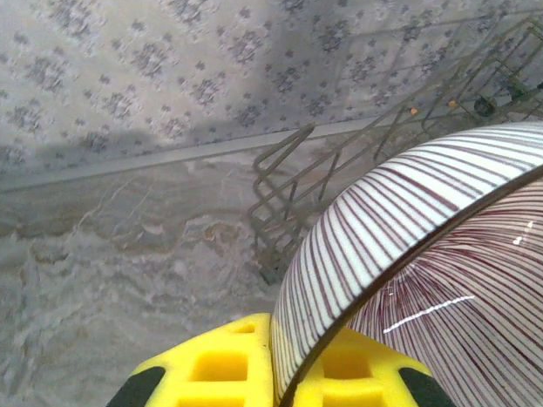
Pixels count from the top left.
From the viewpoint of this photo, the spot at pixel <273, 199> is 51.5cm away.
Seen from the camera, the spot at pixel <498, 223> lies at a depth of 11.7cm.
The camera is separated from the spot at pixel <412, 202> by 6.1cm.
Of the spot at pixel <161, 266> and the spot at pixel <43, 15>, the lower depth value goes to the spot at pixel <43, 15>.
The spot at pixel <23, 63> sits 37.2cm from the camera.
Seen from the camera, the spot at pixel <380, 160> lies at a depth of 55.1cm.
